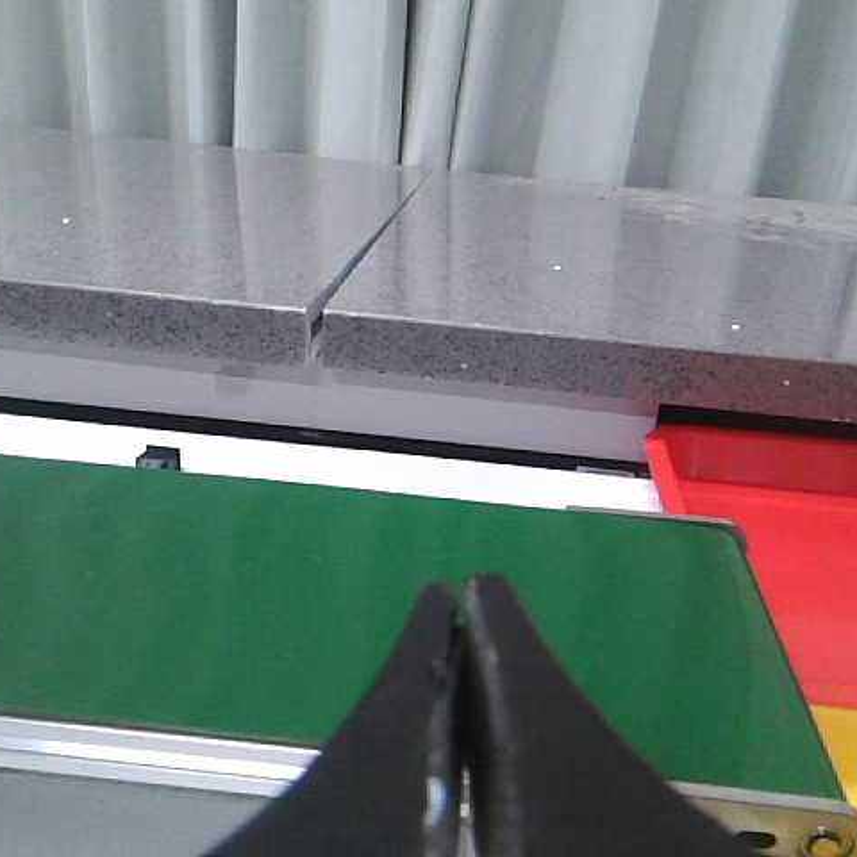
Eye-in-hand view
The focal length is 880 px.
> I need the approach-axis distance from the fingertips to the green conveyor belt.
The green conveyor belt lies ahead of the gripper tips, along the gripper axis, by 6.7 inches.
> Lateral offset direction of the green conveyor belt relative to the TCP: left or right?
The side of the gripper that the green conveyor belt is on is the left.
